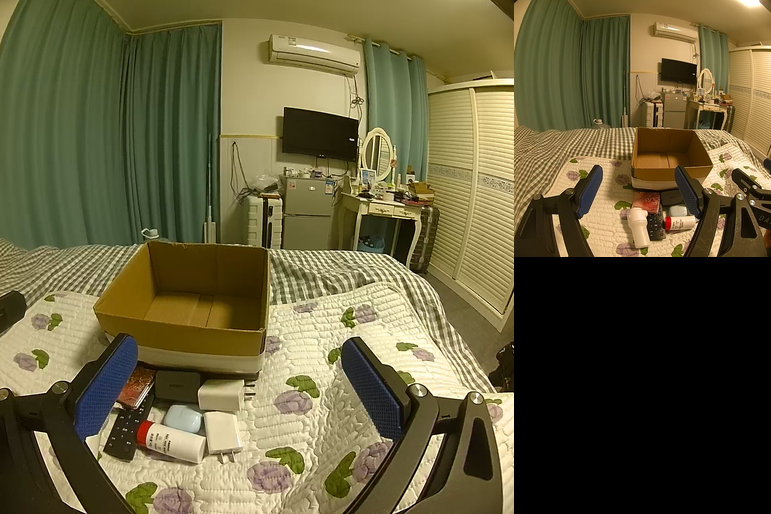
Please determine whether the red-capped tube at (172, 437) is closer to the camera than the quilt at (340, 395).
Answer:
yes
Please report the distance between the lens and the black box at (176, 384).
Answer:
266 millimeters
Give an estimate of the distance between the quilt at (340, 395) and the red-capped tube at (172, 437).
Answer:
204 millimeters
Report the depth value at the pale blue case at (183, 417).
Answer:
236 millimeters
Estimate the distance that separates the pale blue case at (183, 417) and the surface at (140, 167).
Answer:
2299 millimeters
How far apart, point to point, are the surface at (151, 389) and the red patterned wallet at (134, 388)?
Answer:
24 millimeters
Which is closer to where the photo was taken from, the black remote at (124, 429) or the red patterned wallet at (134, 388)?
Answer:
the black remote
